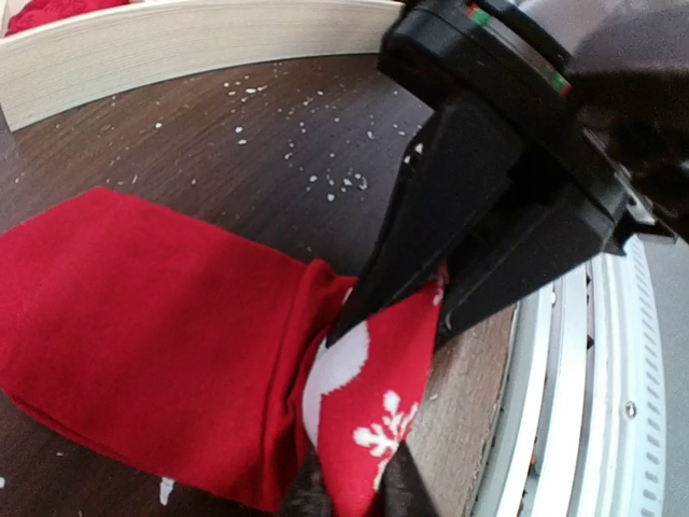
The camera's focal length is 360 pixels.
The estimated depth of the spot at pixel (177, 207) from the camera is 0.13 m.
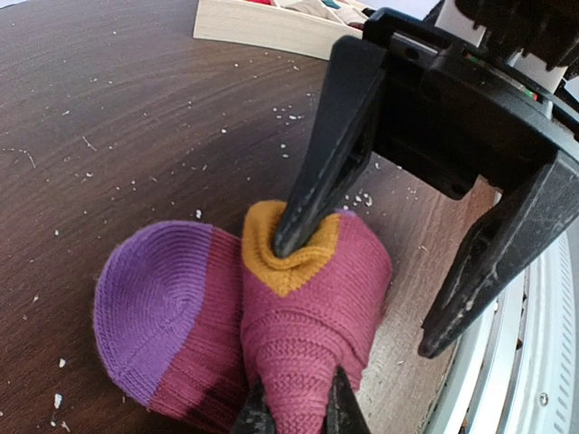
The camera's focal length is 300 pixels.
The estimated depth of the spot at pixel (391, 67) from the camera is 0.11 m.
